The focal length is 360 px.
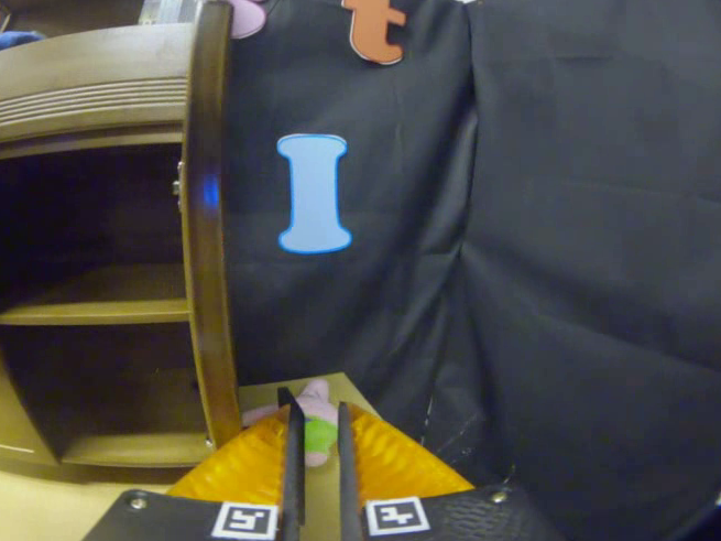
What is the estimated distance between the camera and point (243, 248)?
0.706m

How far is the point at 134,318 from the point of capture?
0.316 metres

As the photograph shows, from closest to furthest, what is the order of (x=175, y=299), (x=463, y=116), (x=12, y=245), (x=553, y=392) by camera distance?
1. (x=175, y=299)
2. (x=12, y=245)
3. (x=553, y=392)
4. (x=463, y=116)

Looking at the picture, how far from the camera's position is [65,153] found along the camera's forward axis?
24.9cm

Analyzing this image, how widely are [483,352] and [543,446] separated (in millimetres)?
336

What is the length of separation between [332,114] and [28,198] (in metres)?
0.675

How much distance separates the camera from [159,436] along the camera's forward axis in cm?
43.4

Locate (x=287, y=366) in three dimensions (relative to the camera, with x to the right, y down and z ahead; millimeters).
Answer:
(-171, 265, 814)

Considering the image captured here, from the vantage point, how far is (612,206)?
565 mm

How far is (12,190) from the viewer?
401 millimetres

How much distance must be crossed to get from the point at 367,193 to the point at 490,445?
86.8cm

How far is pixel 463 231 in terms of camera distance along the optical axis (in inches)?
35.94

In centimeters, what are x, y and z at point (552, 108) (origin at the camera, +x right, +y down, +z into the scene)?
(45.6, -40.8, 64.7)

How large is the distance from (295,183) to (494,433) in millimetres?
917

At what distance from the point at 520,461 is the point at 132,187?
1140 millimetres

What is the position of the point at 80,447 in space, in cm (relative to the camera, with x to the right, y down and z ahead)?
(-40.9, 31.7, 34.5)

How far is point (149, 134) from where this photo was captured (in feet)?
0.849

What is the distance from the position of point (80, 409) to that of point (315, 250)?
0.602 metres

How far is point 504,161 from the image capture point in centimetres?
78.0

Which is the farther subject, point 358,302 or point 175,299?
point 358,302

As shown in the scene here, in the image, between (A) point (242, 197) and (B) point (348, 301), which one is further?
(B) point (348, 301)

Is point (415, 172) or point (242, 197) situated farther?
point (415, 172)

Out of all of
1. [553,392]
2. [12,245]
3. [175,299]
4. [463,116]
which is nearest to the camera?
[175,299]
